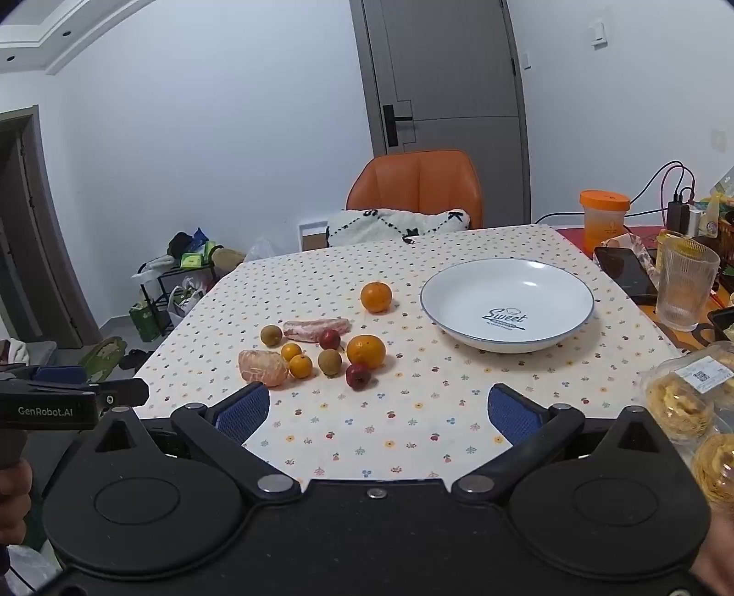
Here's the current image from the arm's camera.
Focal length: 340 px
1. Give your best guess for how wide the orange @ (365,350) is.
about 4.0 cm
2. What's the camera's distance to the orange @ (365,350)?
about 33.5 cm
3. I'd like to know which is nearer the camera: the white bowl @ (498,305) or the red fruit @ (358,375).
the red fruit
